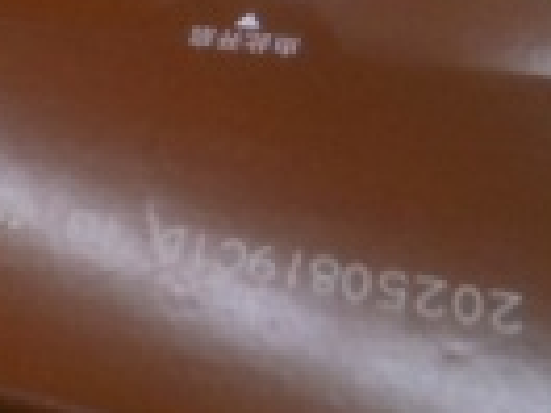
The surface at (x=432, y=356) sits 5.8 centimeters from the camera.
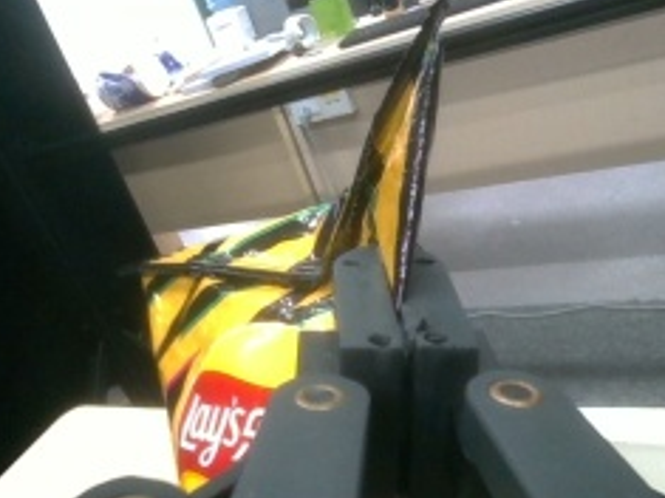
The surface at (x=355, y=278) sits 10.3 centimeters from the camera.
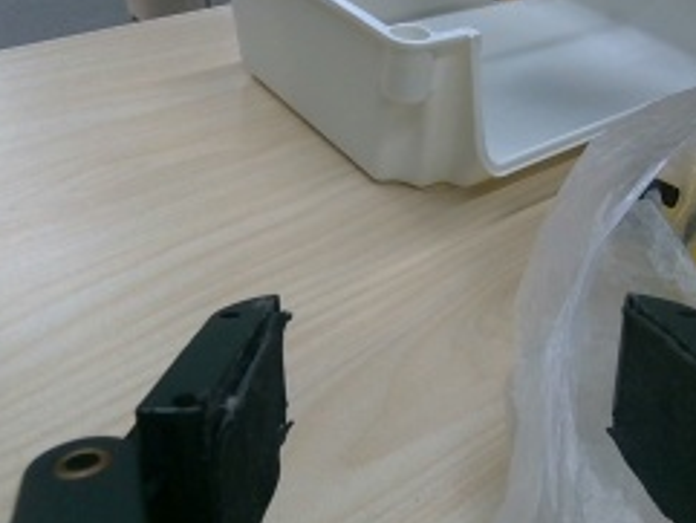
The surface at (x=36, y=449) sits 19.7 centimeters from the camera.
